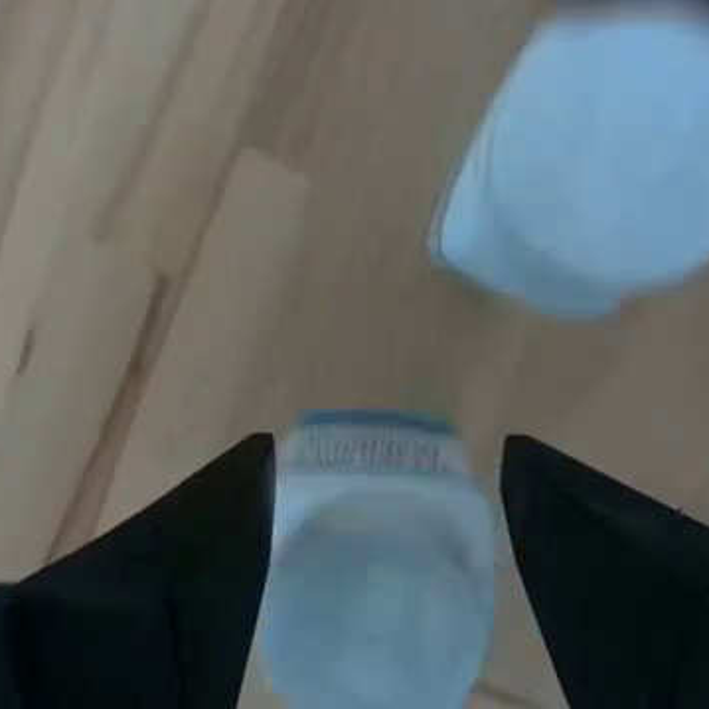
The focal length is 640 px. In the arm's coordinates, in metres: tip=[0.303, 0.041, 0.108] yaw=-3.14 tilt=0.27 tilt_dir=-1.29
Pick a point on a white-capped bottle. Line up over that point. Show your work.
White-capped bottle: pixel (376, 589)
Where the gripper would land: (397, 404)
Error right in the picture ≈ -0.004 m
Error up in the picture ≈ -0.022 m
Picture right, in the arm's axes = (cos(yaw), sin(yaw)) = (cos(-3.14), sin(-3.14)) = (-1.000, -0.002)
Picture up, in the arm's axes = (-sin(yaw), cos(yaw)) = (0.002, -1.000)
Move = error right × picture right + error up × picture up = -0.004 × (-1.000, -0.002) + (-0.022) × (0.002, -1.000) = (0.004, 0.022) m
Target = tip + move = (0.303, 0.041) + (0.004, 0.022) = (0.307, 0.063) m
Length of the move = √(0.004² + 0.022²) = 0.022 m
Lined up before the move (within 0.02 m)? 0.022 ≥ 0.02, so no
